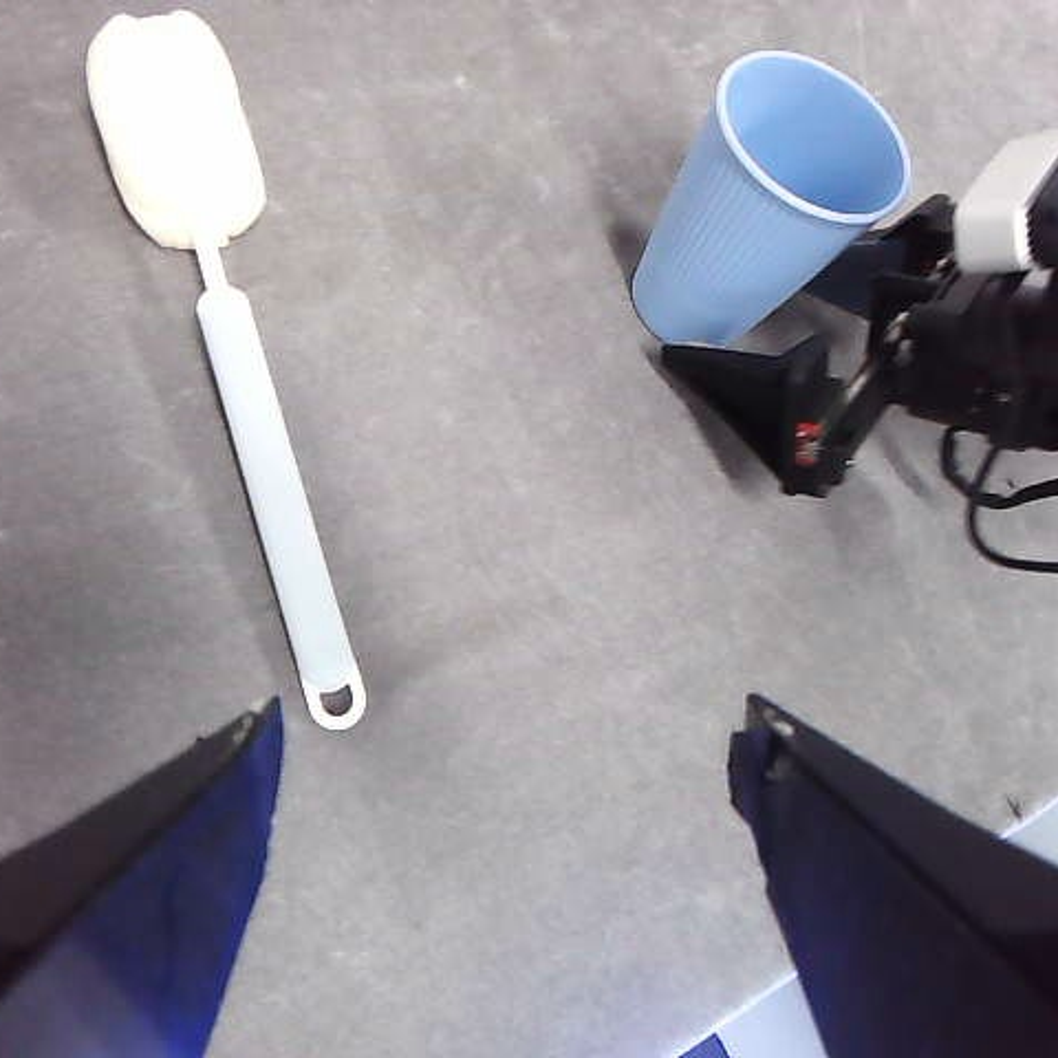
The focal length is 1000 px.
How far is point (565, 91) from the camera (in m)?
0.52
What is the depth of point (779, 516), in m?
0.44
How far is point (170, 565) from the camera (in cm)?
34.6
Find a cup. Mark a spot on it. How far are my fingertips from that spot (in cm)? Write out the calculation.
Where the fingertips would meet: at (511, 732), depth ≈ 13.3 cm
Cup: at (796, 164), depth ≈ 43.5 cm
Forward = object depth - fingertip depth = 43.5 - 13.3 = 30.2 cm
Right of the fingertips ≈ 12.3 cm
Down from the fingertips ≈ -18.6 cm
Straight-line distance = √(forward² + right² + down²) = √(30.2² + 12.3² + (-18.6)²) = 37.5 cm
